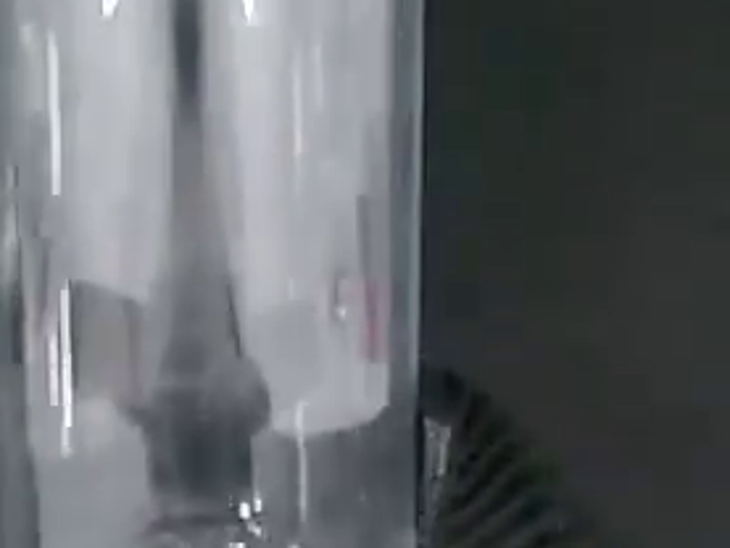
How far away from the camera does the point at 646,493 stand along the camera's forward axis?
0.617 feet

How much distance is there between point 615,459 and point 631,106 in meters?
0.05

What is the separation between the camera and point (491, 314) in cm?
17.1

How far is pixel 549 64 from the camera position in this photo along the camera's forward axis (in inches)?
6.31

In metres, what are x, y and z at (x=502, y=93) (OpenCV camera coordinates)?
(0.018, -0.024, 0.160)

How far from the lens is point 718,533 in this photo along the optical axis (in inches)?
7.62

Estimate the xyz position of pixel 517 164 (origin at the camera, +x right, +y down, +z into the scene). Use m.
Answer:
(0.021, -0.015, 0.164)

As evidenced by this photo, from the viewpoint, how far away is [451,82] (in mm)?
158

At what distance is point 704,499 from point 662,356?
0.03m

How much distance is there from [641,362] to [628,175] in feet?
0.10

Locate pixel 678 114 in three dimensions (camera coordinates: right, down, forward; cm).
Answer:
(4.2, -2.2, 16.7)

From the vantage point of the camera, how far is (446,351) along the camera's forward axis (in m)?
0.17

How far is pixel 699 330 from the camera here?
0.18 m

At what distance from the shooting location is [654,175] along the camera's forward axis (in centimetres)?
16.9

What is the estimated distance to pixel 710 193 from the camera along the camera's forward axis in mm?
172
